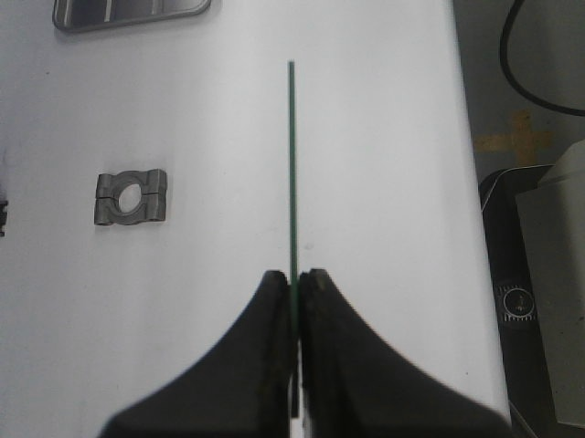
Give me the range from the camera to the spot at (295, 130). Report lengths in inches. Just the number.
12.9
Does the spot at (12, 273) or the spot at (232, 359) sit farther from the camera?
spot at (12, 273)
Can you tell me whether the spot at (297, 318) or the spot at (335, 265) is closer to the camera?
spot at (297, 318)
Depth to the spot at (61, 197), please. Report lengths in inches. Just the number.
14.0
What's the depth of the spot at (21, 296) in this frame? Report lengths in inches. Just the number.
13.4
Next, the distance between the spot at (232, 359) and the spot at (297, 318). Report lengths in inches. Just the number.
1.4
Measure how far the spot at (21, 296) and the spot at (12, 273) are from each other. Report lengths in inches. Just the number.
0.8
